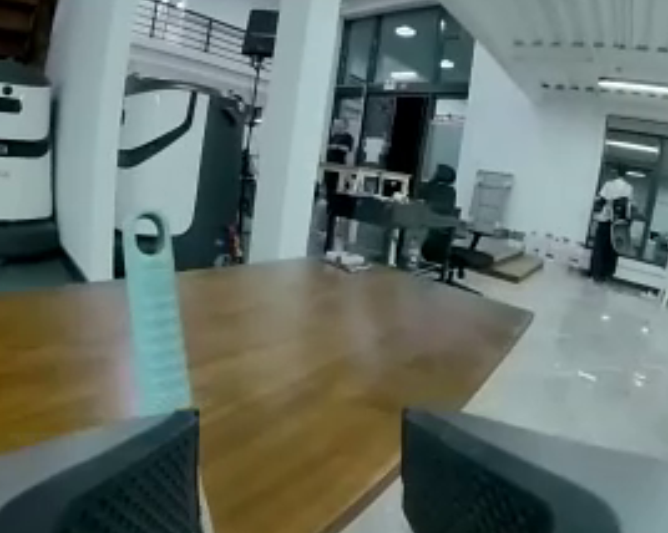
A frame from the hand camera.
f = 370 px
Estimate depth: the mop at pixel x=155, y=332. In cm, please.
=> 16.3 centimeters
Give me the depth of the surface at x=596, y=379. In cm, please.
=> 215.2 centimeters
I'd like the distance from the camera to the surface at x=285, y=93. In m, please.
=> 1.733 meters
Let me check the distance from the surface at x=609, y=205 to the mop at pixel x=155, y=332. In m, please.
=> 6.194 meters
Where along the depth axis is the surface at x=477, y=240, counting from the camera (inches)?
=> 135.7 inches
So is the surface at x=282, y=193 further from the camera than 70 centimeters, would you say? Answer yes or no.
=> Yes
